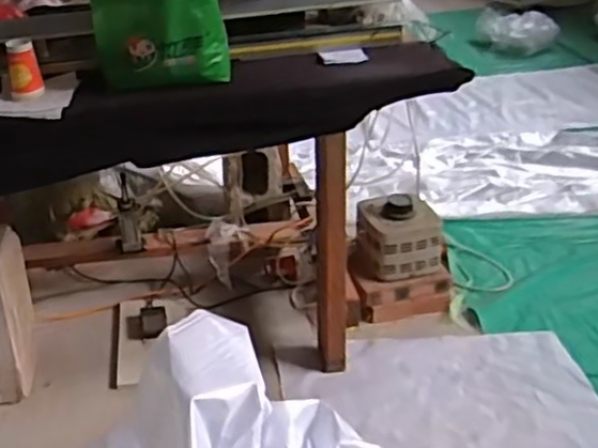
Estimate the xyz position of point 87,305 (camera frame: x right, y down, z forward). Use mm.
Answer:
(-645, 253, 2081)

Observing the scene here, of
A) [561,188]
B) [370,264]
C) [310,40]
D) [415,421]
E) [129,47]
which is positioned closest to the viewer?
[129,47]

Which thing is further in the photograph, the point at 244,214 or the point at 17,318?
the point at 244,214

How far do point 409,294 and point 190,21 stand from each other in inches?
40.60

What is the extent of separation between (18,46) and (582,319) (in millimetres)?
1568

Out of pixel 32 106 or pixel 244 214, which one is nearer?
pixel 32 106

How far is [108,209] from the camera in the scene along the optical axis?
216.7cm

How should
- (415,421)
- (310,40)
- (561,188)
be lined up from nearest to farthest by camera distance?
(310,40), (415,421), (561,188)

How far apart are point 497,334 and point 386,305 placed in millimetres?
260

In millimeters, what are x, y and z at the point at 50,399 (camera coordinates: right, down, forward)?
(-610, 436, 1682)

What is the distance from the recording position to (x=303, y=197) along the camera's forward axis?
85.57 inches

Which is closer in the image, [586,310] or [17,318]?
[17,318]

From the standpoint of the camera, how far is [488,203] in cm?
251.5

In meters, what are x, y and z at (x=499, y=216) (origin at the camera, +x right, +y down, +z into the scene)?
(0.616, -0.040, 2.506)

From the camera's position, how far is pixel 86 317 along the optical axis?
194.8 cm

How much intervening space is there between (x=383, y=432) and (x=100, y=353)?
70.9 centimetres

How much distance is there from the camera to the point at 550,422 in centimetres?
172.1

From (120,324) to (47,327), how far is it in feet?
0.77

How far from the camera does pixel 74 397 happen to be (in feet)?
5.53

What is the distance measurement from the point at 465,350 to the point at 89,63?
1.13m

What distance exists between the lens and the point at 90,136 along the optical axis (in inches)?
51.68

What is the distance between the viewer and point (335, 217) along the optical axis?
1582 millimetres

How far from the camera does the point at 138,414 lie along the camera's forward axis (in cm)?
71.3
